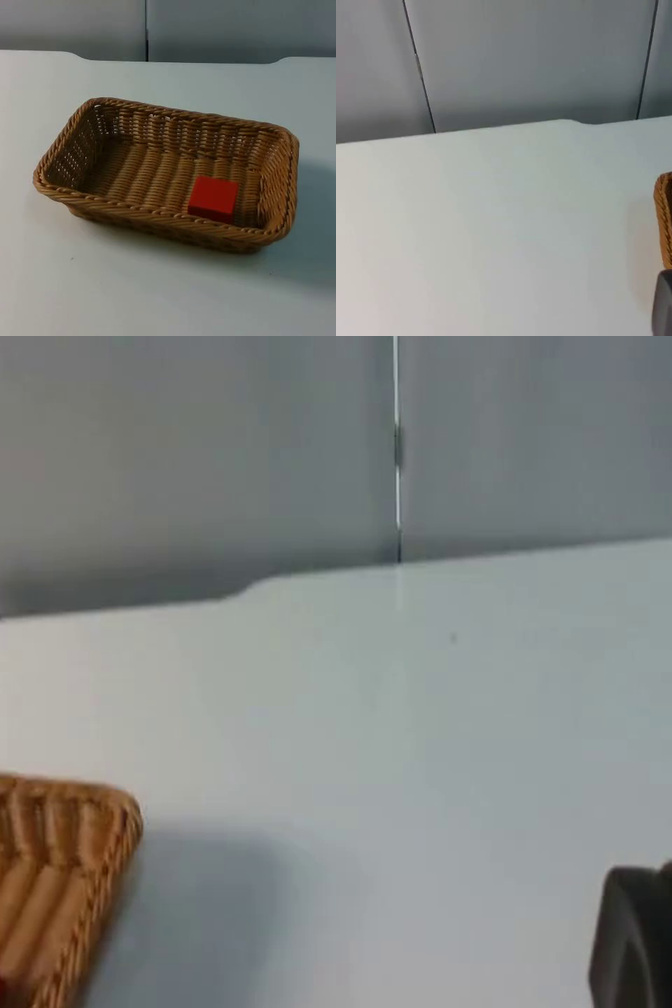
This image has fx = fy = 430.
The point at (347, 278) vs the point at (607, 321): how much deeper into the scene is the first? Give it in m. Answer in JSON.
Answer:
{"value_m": 0.086}
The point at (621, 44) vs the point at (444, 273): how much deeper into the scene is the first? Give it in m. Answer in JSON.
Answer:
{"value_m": 0.175}
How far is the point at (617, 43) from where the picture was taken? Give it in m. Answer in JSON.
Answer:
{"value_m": 0.736}
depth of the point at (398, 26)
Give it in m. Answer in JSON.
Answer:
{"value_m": 0.707}
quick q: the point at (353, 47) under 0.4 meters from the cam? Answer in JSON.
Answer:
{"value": false}
